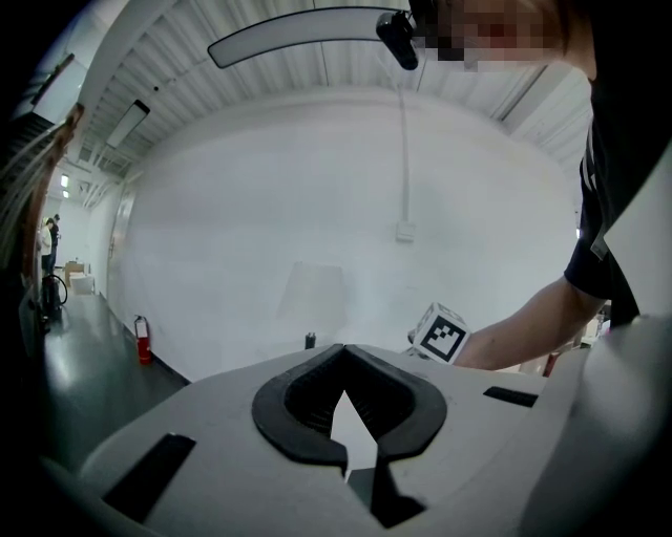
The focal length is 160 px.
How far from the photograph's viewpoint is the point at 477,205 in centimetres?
70.8

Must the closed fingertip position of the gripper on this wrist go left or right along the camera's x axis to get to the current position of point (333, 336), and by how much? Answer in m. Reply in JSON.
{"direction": "left", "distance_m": 0.040}

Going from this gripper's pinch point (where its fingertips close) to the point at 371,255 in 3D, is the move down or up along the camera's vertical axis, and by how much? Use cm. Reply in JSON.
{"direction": "up", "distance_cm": 10.8}

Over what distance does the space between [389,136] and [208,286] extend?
143.8cm

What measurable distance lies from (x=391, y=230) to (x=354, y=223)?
183 mm

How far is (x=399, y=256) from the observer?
73.5cm

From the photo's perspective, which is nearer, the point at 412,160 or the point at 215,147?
the point at 412,160

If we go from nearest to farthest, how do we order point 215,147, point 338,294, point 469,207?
point 338,294 < point 469,207 < point 215,147

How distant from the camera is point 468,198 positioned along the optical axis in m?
0.716

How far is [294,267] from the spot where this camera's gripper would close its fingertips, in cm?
36.4

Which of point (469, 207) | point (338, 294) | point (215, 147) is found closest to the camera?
point (338, 294)

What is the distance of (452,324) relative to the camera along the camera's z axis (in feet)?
0.634

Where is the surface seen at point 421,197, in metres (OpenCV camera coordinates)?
(0.427, -0.363, 0.741)

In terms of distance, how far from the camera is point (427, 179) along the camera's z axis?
2.439 ft

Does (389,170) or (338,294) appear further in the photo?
(389,170)

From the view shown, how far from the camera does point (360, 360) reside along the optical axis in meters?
0.089

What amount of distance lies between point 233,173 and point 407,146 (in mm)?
1120

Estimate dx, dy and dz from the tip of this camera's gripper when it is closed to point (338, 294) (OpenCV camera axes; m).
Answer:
(-0.011, 0.023, 0.325)

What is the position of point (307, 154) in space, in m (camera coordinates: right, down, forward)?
(-0.193, -0.663, 0.815)

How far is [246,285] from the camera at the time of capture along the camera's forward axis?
2.606ft

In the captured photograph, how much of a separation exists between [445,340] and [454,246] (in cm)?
71.0

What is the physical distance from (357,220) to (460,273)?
23.35 inches

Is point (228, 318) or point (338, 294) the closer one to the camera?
point (338, 294)

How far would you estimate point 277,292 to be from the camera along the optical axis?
776 millimetres

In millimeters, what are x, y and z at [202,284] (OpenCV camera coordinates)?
(-879, 115, 827)

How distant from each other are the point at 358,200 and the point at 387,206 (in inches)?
5.94

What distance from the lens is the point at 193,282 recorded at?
2.742 ft
